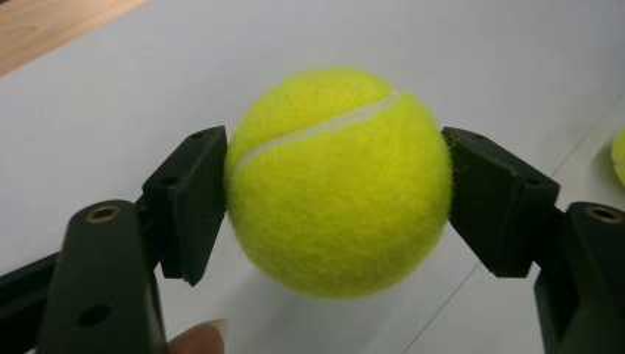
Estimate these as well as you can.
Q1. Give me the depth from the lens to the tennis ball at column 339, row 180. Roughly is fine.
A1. 8 cm

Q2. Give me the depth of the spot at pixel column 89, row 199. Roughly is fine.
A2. 19 cm

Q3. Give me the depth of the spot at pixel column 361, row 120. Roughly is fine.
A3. 8 cm

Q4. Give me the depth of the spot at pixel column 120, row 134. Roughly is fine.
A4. 20 cm

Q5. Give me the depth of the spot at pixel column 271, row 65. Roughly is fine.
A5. 23 cm

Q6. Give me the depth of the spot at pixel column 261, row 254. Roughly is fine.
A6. 9 cm

